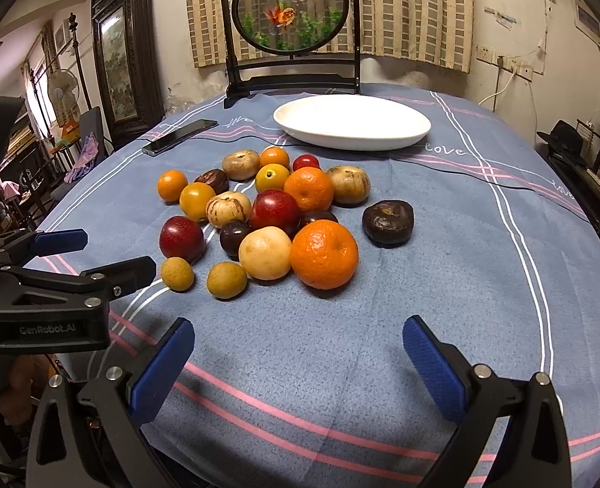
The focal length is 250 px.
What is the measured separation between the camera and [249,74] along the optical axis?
116.2 centimetres

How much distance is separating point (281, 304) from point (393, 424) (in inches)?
4.09

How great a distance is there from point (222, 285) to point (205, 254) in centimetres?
5.6

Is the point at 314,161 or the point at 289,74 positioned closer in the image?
the point at 314,161

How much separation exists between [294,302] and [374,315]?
2.10 inches

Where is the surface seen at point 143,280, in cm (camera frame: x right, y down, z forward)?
(-9.0, 2.1, 12.4)

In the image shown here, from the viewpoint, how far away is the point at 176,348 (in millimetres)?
87

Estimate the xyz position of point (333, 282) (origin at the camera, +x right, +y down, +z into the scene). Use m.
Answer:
(0.021, 0.024, 0.154)

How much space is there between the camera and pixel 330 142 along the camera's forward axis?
0.298 metres

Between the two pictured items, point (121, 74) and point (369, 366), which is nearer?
point (369, 366)

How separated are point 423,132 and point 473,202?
0.125 meters

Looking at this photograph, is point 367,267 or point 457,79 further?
point 457,79

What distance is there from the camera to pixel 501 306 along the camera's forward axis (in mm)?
142

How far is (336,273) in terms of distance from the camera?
0.497 ft

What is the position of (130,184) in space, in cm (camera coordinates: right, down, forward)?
(-26.8, -9.6, 32.5)

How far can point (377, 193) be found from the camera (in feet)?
0.811

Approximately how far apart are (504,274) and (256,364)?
207mm

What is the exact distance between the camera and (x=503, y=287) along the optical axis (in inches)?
6.03

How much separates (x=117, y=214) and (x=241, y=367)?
27.5 cm

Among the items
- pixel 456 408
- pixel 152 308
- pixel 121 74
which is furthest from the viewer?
pixel 121 74

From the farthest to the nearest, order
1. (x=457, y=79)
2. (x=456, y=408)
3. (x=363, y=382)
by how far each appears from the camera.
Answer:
(x=457, y=79) > (x=363, y=382) > (x=456, y=408)

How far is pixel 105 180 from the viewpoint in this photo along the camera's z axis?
0.350 meters

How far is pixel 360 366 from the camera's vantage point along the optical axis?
0.127m
